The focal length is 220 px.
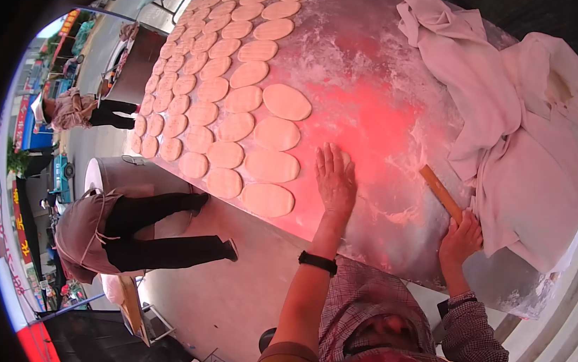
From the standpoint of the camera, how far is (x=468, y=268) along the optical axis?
1.155 ft

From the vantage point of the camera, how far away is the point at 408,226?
42.2cm

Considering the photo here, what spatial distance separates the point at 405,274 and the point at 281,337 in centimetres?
33.8

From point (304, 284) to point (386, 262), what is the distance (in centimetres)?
22.2

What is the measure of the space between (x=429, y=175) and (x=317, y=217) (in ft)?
0.895

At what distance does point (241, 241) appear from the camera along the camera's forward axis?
5.183 feet

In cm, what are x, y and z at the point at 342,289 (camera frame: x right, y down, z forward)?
(15.5, 32.3, 57.4)

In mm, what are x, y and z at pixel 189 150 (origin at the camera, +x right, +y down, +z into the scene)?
(-336, -105, 667)

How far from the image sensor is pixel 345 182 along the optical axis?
42.9 cm

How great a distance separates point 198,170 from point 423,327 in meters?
0.803

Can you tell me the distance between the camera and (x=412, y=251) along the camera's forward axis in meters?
0.415

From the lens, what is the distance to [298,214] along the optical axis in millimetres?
515

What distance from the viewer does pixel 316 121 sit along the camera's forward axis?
1.652 ft

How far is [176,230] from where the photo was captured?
169.2 centimetres

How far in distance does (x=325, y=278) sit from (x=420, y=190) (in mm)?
281

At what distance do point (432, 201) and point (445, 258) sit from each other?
13.3 cm

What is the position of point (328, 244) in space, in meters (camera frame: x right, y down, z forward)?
(0.072, 0.117, 0.382)

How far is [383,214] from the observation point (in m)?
0.442
